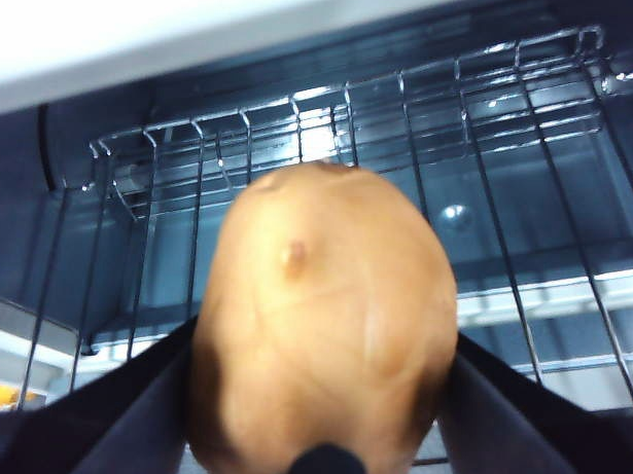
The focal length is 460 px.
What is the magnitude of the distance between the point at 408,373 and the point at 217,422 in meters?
0.037

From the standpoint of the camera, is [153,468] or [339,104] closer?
[153,468]

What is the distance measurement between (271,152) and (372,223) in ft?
0.603

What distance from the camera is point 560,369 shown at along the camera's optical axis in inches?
6.97

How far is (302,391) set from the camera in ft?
0.265

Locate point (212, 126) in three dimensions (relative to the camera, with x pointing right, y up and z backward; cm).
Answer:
(-6.1, 6.5, -27.4)

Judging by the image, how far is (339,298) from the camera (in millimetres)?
82

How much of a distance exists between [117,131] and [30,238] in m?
0.087

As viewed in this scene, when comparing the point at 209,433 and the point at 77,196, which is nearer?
the point at 209,433

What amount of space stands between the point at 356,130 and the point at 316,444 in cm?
19.6

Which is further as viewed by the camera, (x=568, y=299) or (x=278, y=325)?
(x=568, y=299)

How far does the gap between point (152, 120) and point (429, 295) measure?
0.235 m

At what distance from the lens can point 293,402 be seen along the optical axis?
0.081m

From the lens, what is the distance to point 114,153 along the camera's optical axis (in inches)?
9.64

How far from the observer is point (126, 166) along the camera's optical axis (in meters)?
0.252

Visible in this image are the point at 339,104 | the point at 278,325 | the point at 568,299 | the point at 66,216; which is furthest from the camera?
the point at 339,104

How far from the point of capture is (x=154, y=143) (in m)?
0.264

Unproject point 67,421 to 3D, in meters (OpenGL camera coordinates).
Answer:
(-0.035, -0.026, -0.066)

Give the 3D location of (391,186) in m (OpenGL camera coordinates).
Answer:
(0.016, 0.011, -0.098)

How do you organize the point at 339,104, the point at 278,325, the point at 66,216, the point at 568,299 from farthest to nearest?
the point at 339,104 → the point at 66,216 → the point at 568,299 → the point at 278,325

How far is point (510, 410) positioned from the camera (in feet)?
0.278

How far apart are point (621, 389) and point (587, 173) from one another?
0.318ft

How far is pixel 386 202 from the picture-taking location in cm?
9.2
